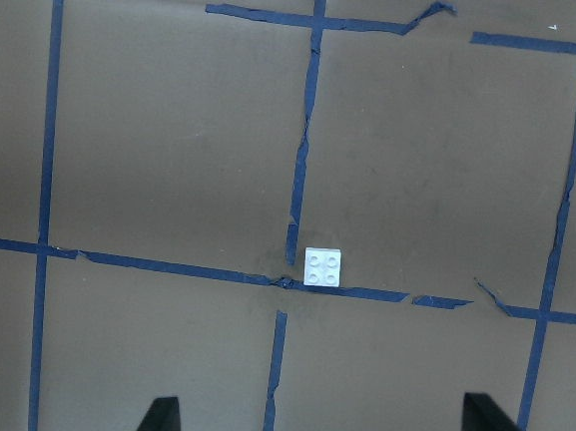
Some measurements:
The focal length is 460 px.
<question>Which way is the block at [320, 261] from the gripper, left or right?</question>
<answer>Going by the photo, right.</answer>
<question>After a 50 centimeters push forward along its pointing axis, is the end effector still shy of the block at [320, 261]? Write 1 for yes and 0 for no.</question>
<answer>0</answer>
